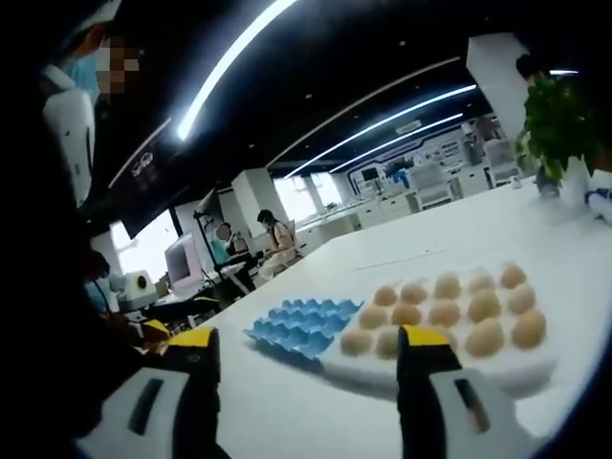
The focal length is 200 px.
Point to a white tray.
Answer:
[521,374]

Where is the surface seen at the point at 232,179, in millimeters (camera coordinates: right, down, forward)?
(-1950, -1472, 4763)

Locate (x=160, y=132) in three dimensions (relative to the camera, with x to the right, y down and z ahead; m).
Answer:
(-0.644, -0.452, 0.604)

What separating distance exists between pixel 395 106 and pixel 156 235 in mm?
6314

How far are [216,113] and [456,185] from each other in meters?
3.41

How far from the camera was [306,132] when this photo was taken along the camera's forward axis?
3925mm

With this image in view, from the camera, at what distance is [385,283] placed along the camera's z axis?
16.70 inches

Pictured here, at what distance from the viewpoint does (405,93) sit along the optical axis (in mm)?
3116

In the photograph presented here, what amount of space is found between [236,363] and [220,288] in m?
1.97

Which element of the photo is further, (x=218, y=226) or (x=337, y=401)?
(x=218, y=226)

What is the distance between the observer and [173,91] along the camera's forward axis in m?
1.39

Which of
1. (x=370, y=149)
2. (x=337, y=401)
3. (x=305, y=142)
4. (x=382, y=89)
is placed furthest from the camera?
(x=370, y=149)

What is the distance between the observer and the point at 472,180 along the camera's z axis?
1.78 meters

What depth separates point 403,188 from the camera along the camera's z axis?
2.63 m

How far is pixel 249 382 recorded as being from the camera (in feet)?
0.83

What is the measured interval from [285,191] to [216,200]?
13.233 feet

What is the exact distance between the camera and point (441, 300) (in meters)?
0.22
